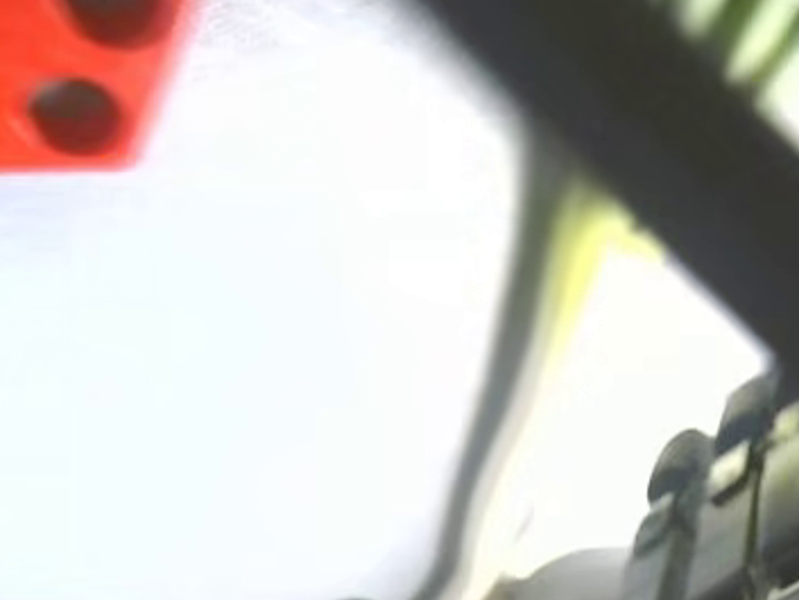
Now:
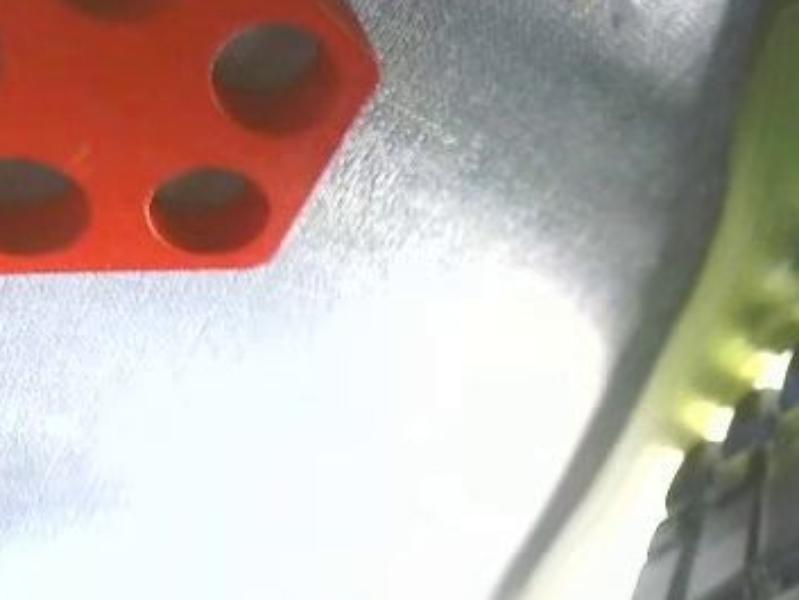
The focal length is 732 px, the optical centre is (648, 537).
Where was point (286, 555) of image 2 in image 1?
[210, 466]
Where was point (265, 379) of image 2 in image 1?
[157, 282]
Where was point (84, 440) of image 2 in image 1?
out of view
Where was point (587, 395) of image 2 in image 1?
[480, 302]
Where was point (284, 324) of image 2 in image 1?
[166, 229]
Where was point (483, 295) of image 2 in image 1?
[352, 199]
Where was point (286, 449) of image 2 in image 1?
[190, 354]
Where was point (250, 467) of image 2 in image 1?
[158, 372]
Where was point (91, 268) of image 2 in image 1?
out of view
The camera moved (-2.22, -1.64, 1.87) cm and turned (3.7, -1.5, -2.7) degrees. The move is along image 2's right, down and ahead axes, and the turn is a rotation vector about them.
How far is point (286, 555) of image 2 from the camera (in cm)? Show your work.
In image 1: (210, 466)
Lens distortion: small
Corrected for the turn = (210, 466) rotated by (-3.7, 1.5, 2.7) degrees = (240, 495)
Shift in y = 495 - 555 = -60 px
Pixels from centre = 495 - 537 = -42 px
Depth = (focal length × move down - pixels from centre × move ahead) / shift = (732 × (-1.64) - (-42) × 1.87) / (-60) = (-1200.48 - (-78.54)) / (-60) = -1121.94 / (-60) = 18.7 cm
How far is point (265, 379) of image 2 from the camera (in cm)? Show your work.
In image 1: (157, 282)
Lens distortion: small
Corrected for the turn = (157, 282) rotated by (-3.7, 1.5, 2.7) degrees = (205, 316)
Shift in y = 316 - 379 = -63 px
Pixels from centre = 316 - 537 = -221 px
Depth = (focal length × move down - pixels from centre × move ahead) / shift = (732 × (-1.64) - (-221) × 1.87) / (-63) = (-1200.48 - (-413.27)) / (-63) = -787.21 / (-63) = 12.5 cm
